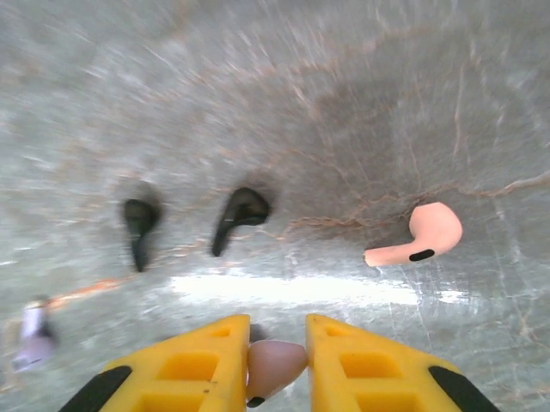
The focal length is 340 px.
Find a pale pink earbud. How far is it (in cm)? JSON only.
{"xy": [275, 365], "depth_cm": 9.0}
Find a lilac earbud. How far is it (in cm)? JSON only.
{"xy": [34, 330], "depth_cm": 16.6}
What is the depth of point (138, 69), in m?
0.124
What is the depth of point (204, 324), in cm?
14.6
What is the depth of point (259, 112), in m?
0.118
